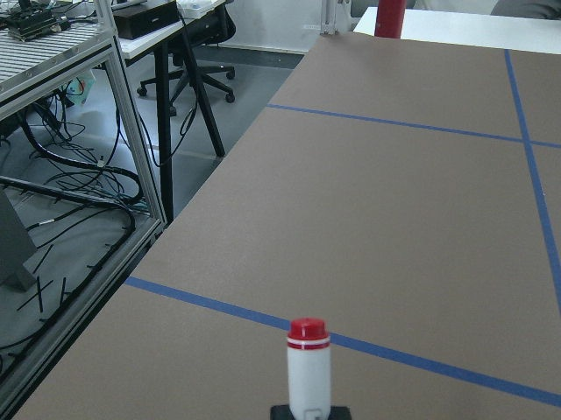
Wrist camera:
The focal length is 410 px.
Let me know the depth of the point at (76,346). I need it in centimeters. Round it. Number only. 35
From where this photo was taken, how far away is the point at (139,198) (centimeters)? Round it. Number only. 158
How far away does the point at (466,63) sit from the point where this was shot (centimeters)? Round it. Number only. 80
